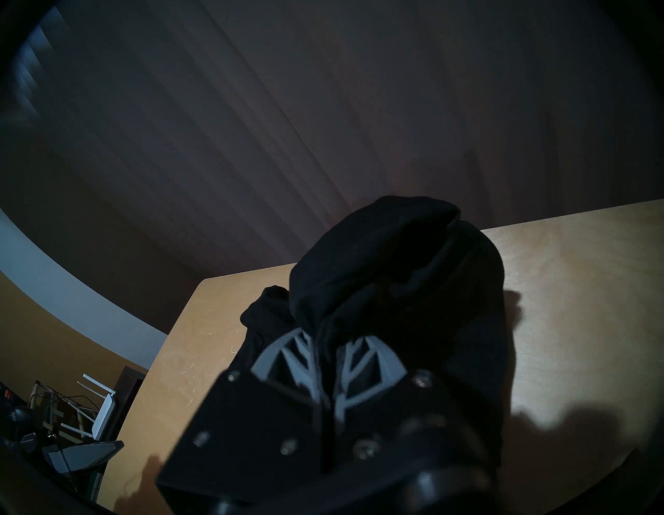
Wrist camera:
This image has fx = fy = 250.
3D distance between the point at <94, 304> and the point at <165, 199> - 672 millimeters.
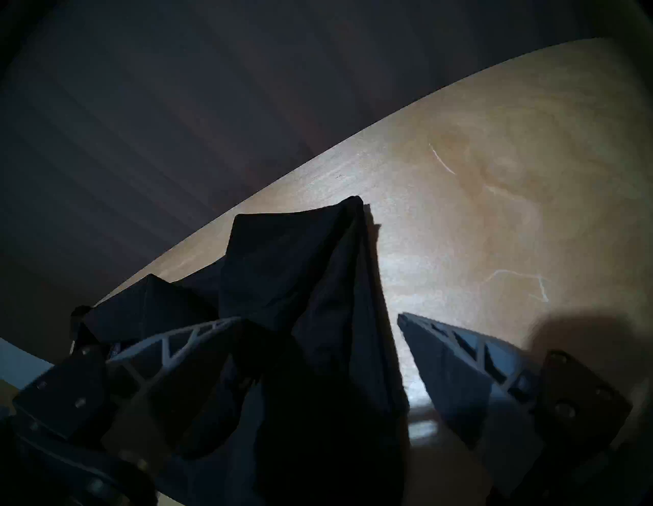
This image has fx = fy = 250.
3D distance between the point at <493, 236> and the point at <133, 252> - 1521 millimeters.
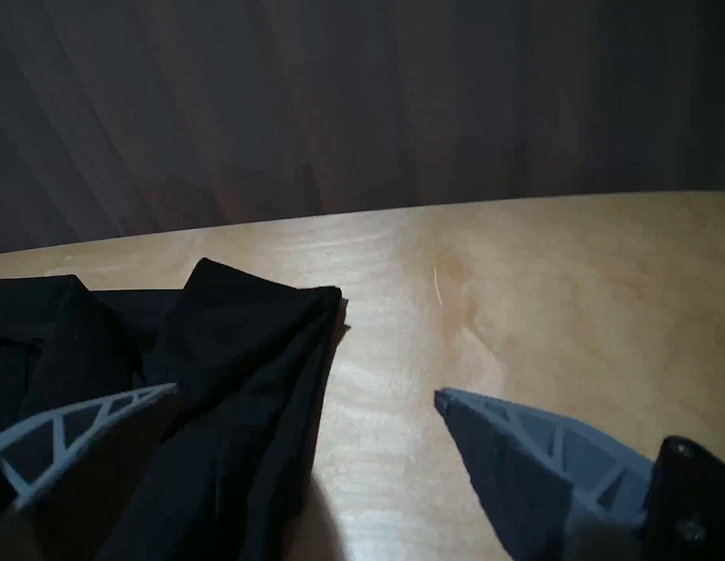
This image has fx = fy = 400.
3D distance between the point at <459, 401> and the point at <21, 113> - 1233 millimeters.
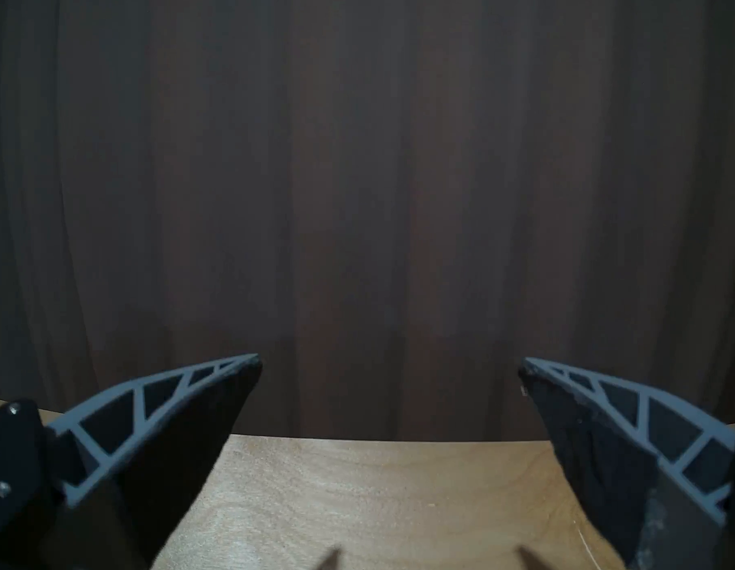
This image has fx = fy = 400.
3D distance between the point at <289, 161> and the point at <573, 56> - 545 millimeters.
